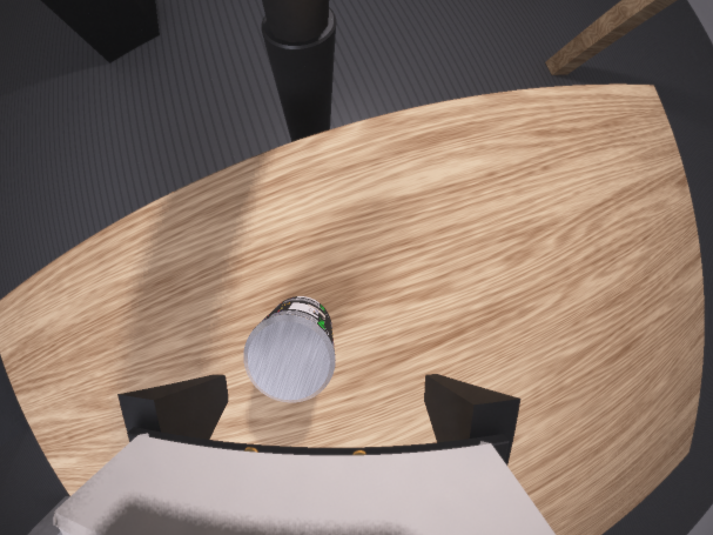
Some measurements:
Operator: Taking depth into account, what's the distance between the can at (291, 350) and the surface at (443, 280)?
Robot: 199mm
Operator: Taking depth into account, what's the distance between the surface at (429, 309) and the surface at (610, 355)?
Robot: 322mm
Operator: Taking depth into account, what's the distance between the surface at (172, 108) and the surface at (208, 17)?
Robot: 428mm
Operator: Taking depth into account, what's the distance between the surface at (372, 406) and the surface at (701, 219)?
Robot: 2336mm
Operator: For this image, determine the depth of the surface at (429, 309).
Robot: 349mm
